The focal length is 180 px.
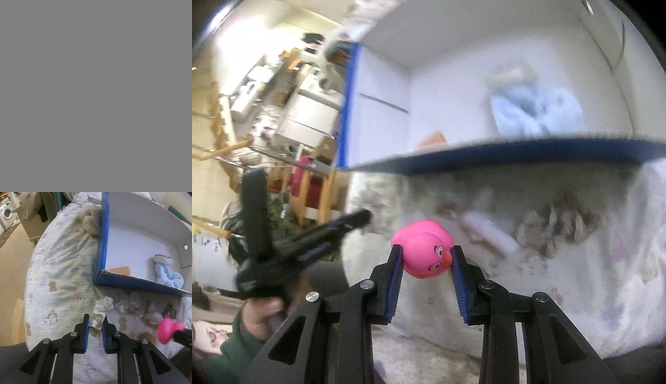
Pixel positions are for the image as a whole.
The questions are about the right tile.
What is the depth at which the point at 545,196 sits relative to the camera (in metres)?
0.15

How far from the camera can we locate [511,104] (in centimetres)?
15.3

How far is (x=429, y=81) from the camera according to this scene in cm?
25.6

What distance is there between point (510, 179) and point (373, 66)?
265mm

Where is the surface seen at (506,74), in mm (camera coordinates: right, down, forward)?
(81, -134, 138)

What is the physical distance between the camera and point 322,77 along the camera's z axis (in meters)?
2.02

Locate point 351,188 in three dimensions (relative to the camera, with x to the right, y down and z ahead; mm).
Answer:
(-175, -36, 391)

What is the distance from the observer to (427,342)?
20.0 cm

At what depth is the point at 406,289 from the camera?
0.755 feet

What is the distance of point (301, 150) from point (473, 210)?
8.328 ft

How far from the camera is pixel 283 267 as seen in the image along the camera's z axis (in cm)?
10.7

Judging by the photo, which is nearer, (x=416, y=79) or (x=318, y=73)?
(x=416, y=79)

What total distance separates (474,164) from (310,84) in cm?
307.8

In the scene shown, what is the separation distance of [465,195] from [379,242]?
0.16 metres

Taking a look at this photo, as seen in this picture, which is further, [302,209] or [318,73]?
[318,73]

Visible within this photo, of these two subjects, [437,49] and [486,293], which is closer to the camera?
[486,293]

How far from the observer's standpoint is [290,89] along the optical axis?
5.991 ft
